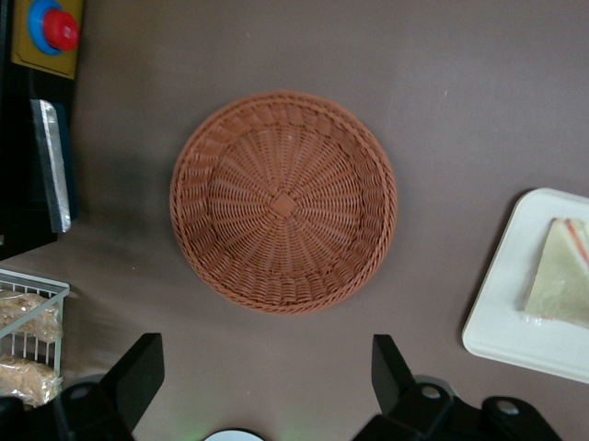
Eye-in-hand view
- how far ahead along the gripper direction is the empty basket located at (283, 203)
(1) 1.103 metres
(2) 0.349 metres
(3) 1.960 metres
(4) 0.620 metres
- (2) 0.349 metres
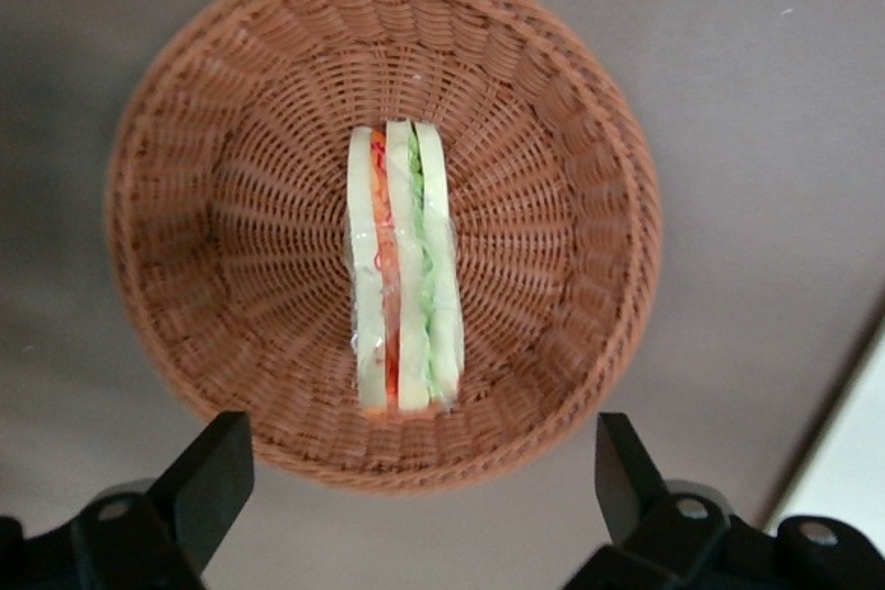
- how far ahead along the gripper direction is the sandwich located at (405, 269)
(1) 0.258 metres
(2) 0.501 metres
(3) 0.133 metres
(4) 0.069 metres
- (3) 0.133 metres
